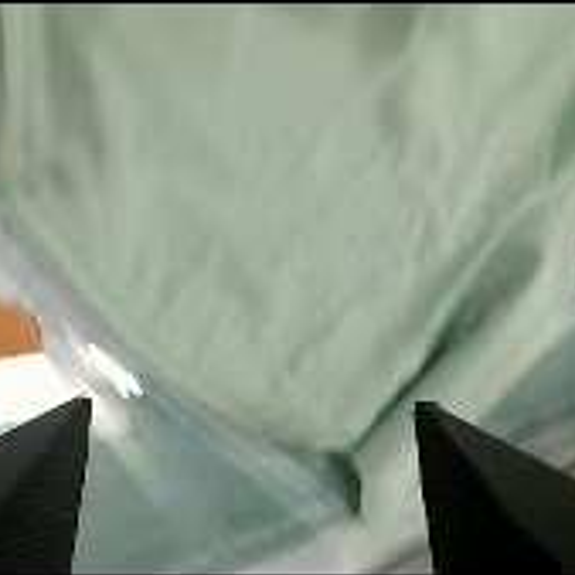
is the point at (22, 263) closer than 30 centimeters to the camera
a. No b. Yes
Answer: b.
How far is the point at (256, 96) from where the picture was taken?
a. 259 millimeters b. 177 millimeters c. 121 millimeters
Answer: a.
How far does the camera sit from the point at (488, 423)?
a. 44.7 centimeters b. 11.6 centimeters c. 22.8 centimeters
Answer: a.
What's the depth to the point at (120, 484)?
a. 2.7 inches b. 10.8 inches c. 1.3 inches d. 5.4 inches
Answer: b.
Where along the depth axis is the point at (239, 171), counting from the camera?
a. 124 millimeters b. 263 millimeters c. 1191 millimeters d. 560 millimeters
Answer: b.
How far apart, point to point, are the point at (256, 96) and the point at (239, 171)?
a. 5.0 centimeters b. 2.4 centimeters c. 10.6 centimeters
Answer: b.
